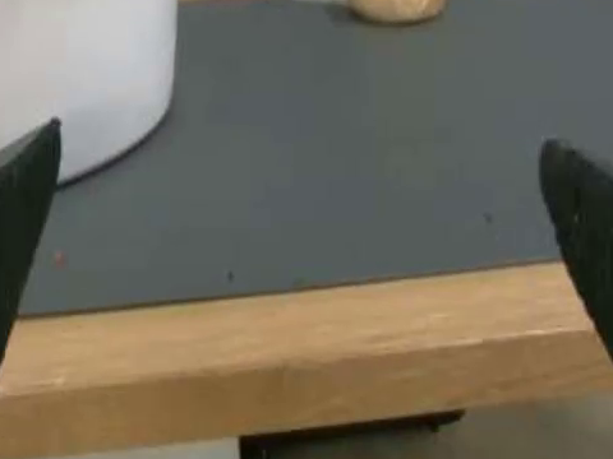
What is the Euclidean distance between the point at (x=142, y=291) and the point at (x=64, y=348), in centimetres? 3.4 cm.
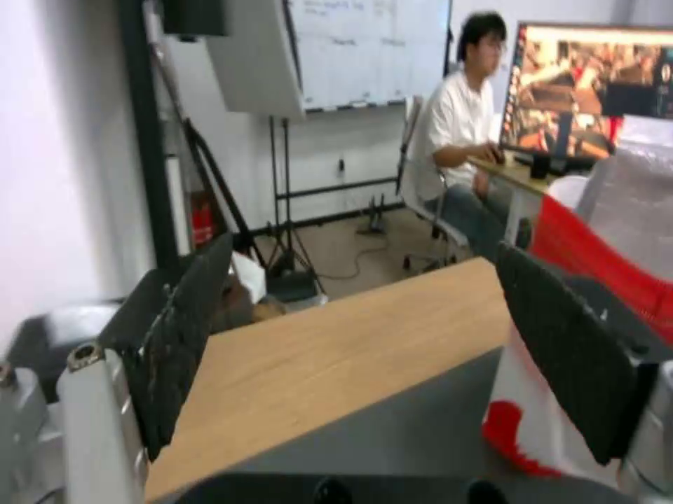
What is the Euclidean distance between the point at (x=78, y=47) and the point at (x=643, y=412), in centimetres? 73.8 cm.
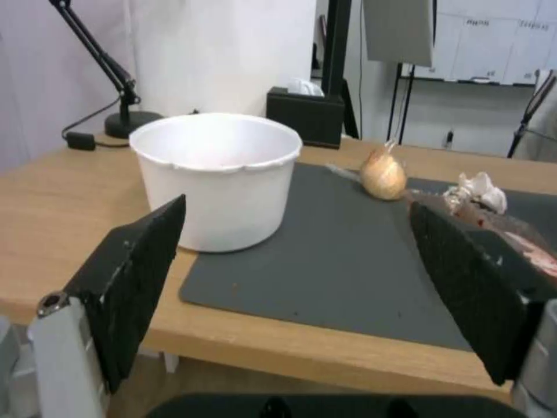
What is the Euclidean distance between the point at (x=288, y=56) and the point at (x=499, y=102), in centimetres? 290.7 cm.
